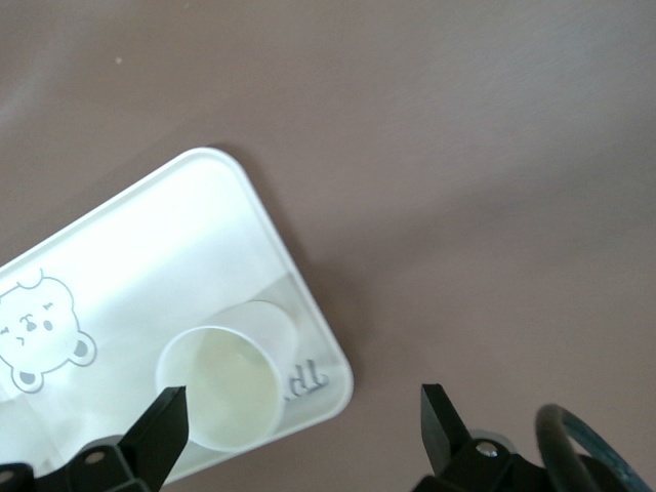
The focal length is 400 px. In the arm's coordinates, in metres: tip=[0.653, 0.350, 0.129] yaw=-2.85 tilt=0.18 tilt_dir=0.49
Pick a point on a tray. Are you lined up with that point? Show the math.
Tray: at (186, 246)
Spot straight below the gripper: (346, 301)
Error right in the picture ~ -0.120 m
Error up in the picture ~ 0.040 m
Picture right, in the arm's axes = (cos(yaw), sin(yaw)) = (cos(-2.85), sin(-2.85)) = (-0.958, -0.287)
Picture up, in the arm's axes = (-sin(yaw), cos(yaw)) = (0.287, -0.958)
Move = error right * picture right + error up * picture up = -0.120 * (-0.958, -0.287) + 0.040 * (0.287, -0.958) = (0.126, -0.004) m
Target = tip + move = (0.653, 0.350) + (0.126, -0.004) = (0.779, 0.346) m
Length of the move = sqrt(0.126**2 + (-0.004)**2) = 0.126 m
Lined up (within 0.02 m)? 0.126 >= 0.02, so no
